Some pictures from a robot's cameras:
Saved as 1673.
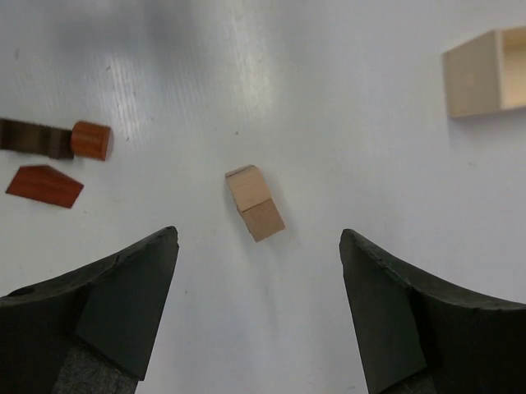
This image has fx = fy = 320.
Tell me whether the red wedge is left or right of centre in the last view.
Left
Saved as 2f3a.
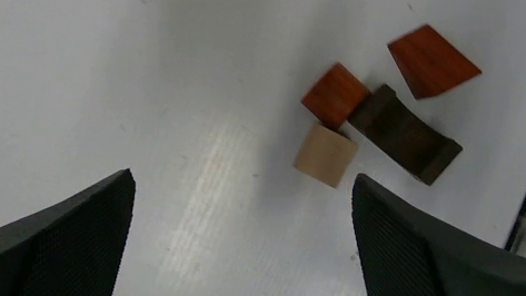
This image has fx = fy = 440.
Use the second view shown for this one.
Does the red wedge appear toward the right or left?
Right
